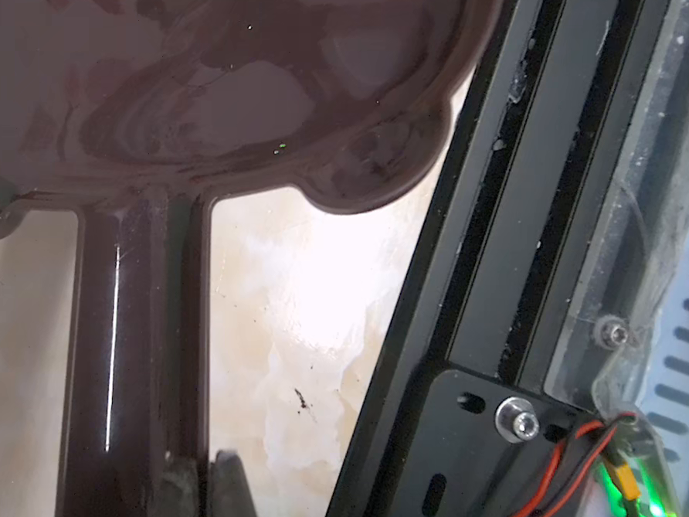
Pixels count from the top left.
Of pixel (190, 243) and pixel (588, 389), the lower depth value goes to pixel (190, 243).
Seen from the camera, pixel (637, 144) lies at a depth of 240 mm.
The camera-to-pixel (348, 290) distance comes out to 214 mm.
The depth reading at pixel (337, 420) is 219 mm.
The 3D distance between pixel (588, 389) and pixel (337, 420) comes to 97 mm.
